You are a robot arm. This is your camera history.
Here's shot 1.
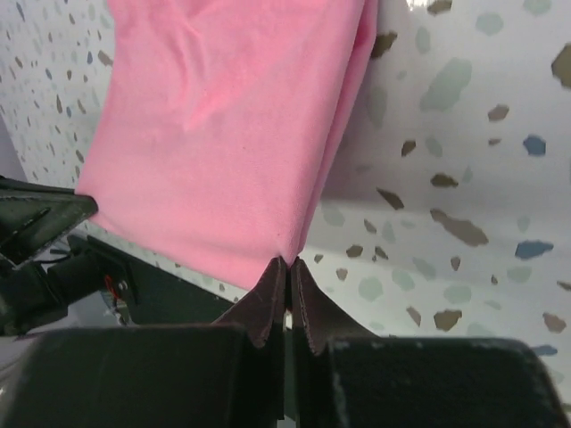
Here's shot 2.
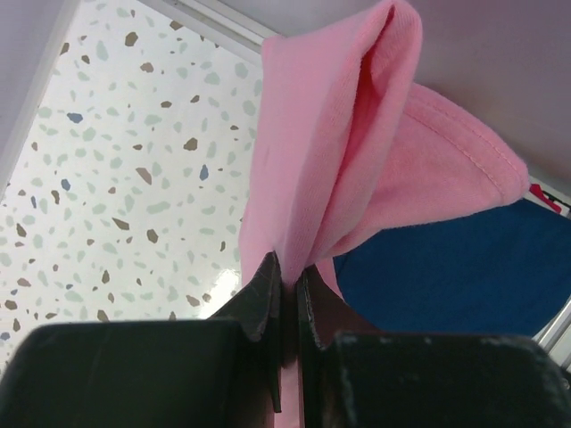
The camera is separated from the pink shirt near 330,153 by 11.3 cm.
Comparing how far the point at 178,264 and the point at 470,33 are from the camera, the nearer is the point at 470,33.
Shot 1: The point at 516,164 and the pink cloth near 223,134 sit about 15.9 cm from each other.
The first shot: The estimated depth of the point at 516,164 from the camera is 15.6 cm.
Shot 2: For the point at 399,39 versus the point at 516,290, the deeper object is the point at 516,290.
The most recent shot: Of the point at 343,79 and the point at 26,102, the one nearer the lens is the point at 343,79.
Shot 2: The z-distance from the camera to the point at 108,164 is 45.4 cm.
